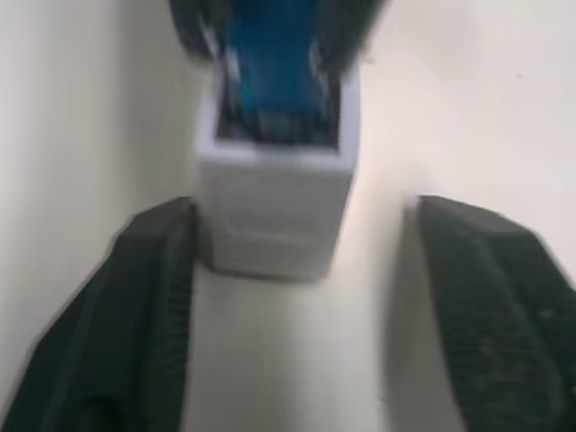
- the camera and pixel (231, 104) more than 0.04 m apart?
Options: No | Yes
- Yes
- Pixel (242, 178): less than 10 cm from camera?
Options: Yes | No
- Yes
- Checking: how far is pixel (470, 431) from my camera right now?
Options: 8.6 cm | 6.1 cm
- 8.6 cm
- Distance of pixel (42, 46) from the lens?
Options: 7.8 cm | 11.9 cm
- 11.9 cm
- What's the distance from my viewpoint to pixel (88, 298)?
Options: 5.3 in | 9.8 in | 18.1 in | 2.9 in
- 2.9 in
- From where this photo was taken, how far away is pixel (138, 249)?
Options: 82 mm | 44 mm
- 82 mm
